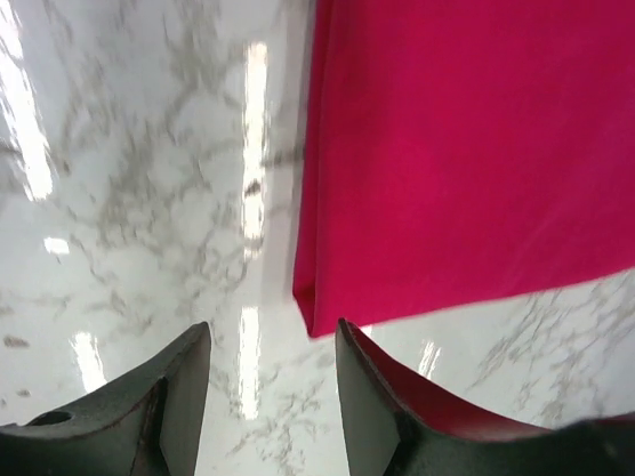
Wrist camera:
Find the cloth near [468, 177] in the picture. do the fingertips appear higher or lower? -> lower
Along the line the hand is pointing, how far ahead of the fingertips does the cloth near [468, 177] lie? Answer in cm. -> 8.9 centimetres
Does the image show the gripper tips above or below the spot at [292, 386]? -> above
